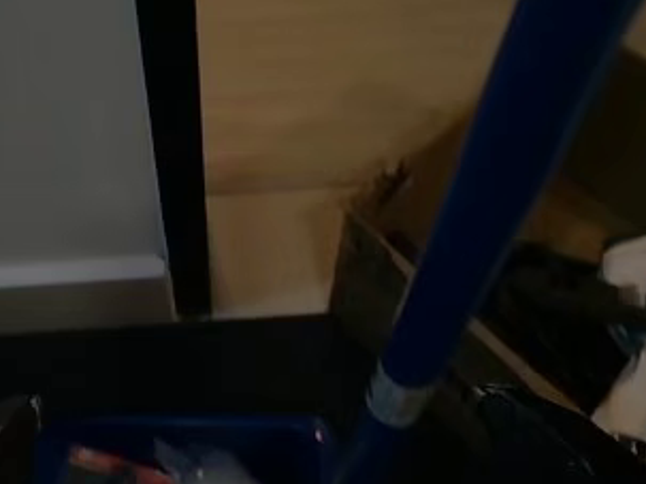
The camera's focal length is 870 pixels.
Prompt: What's the distance from my viewpoint to the surface at column 101, row 52? Answer in a sentence.
Response: The surface at column 101, row 52 lies at roughly 48.6 cm from the camera.

Prompt: What depth does the camera see the surface at column 165, row 468 at? Answer in a sentence.
Response: The z-distance from the camera to the surface at column 165, row 468 is 63.8 cm.

Prompt: What's the distance from my viewpoint to the surface at column 103, row 271? Answer in a sentence.
Response: The distance from the camera to the surface at column 103, row 271 comes out to 68.4 cm.

Prompt: how far apart the surface at column 103, row 271 and the surface at column 210, row 459
Answer in a sentence.
Response: A string stretched from the surface at column 103, row 271 to the surface at column 210, row 459 would measure 17.3 cm.

Prompt: does the surface at column 11, row 124 exceed 100 cm in distance from the camera
Response: no

